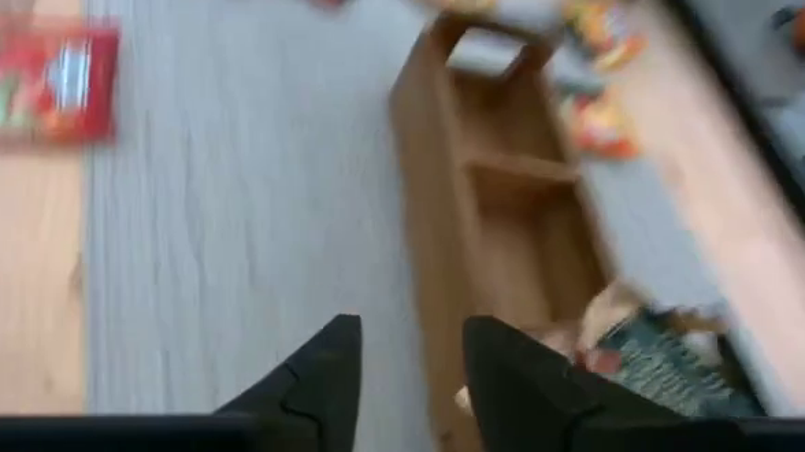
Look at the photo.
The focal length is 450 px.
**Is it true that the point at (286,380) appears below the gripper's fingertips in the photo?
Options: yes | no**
yes

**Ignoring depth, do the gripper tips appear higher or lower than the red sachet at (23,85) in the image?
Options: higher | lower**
lower

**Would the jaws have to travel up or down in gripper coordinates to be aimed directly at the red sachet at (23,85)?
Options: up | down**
up

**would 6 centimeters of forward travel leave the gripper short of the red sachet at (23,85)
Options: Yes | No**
Yes

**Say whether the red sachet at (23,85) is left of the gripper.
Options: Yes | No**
Yes

